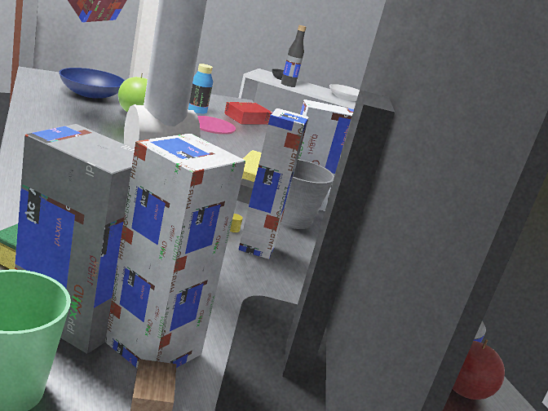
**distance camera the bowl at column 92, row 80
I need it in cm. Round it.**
135 cm

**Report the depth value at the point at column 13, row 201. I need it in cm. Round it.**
80 cm

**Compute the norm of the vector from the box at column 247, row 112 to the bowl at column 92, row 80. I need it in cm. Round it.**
35 cm

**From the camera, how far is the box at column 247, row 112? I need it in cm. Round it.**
136 cm

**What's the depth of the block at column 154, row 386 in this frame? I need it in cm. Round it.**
51 cm

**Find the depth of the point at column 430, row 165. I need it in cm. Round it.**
34 cm

